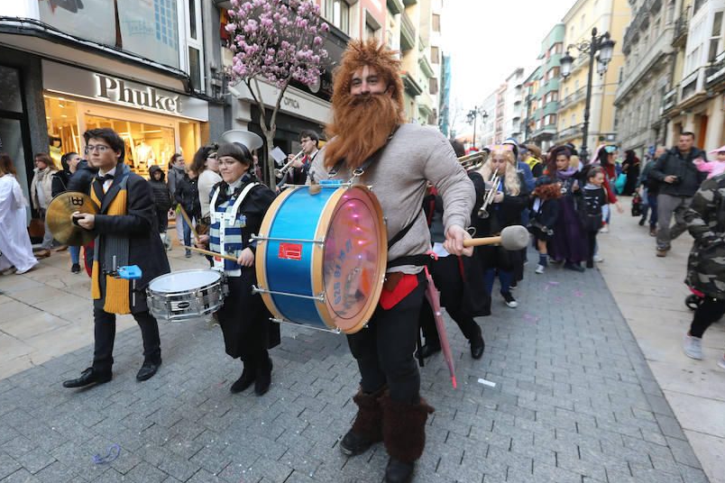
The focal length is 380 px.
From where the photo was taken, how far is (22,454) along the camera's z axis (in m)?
2.28

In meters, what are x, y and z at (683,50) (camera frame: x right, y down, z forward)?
(18.76, -11.16, 22.92)

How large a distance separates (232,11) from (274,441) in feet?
30.5

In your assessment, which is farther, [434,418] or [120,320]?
[120,320]

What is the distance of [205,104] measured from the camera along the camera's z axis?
10450 mm

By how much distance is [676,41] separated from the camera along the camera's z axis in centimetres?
2280

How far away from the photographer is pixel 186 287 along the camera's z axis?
243cm

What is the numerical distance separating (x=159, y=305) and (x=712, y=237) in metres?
4.27

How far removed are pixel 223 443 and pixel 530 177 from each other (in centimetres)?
533

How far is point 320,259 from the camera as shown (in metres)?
1.65

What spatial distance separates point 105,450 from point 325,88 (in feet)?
52.7

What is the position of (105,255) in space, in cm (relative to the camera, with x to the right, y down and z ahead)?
(-201, 11, 294)

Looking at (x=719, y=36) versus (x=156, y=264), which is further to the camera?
(x=719, y=36)

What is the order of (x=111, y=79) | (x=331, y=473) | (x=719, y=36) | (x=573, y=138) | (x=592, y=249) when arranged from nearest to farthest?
(x=331, y=473)
(x=592, y=249)
(x=111, y=79)
(x=719, y=36)
(x=573, y=138)

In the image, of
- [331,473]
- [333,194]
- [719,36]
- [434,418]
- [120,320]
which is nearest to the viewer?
[333,194]

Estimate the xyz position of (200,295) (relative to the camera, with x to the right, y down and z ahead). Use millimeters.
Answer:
(-972, 321, 2275)

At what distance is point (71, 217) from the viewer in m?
2.66

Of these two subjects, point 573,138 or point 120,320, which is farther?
point 573,138

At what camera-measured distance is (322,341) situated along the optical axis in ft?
12.8

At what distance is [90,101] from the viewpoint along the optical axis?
26.6 feet

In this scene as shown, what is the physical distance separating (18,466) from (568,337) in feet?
15.1

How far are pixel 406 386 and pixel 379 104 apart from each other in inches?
58.6

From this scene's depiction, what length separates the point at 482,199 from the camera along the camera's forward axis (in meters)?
4.25
